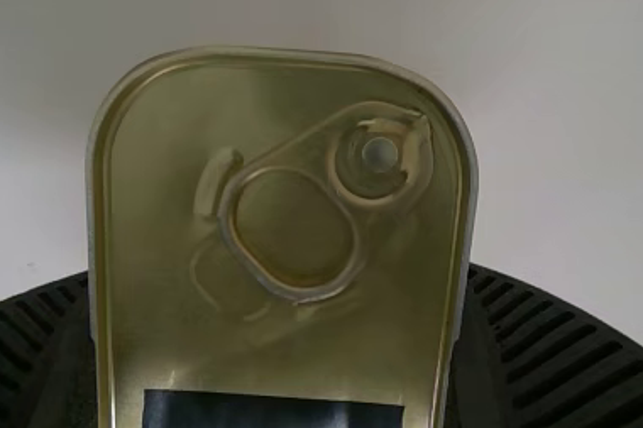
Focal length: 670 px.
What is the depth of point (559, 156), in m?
0.196
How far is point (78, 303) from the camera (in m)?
0.105
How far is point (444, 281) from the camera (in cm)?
9.5
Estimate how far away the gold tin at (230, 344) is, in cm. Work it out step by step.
True span ≈ 5.2 cm
Endpoints: (93, 334), (449, 360)
Span in pixels = √((449 - 93)² + (360 - 334)²) = 357 px
Depth = focal length · true span / span in pixels = 670 · 5.2 / 357 = 9.8 cm
